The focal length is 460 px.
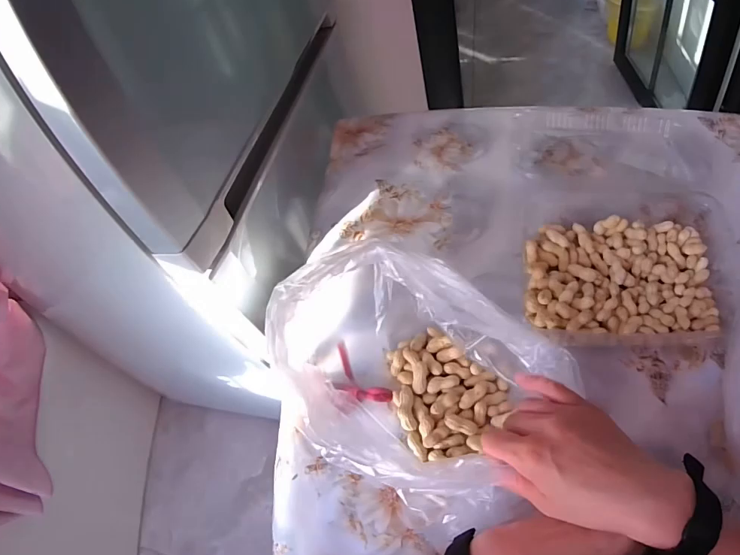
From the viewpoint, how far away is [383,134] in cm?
61.0

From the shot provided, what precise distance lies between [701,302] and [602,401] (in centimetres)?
13.5

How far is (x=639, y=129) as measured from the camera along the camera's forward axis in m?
0.50

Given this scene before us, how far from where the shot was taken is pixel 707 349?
1.142 feet

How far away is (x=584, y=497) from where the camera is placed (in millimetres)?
233

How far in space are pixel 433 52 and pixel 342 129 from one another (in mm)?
357

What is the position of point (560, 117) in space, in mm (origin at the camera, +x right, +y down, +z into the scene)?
(244, -213, 542)

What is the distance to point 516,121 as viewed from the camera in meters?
0.52

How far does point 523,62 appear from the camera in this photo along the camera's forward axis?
1557 millimetres

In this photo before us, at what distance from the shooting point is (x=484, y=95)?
1.50 meters

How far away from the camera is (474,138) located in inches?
22.14

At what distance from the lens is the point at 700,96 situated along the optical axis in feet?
2.91

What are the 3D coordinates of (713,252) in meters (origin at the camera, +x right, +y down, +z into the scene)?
(0.343, -0.024, 0.371)

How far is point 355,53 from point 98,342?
2.831ft

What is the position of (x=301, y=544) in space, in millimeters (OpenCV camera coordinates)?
(-73, 237, 363)
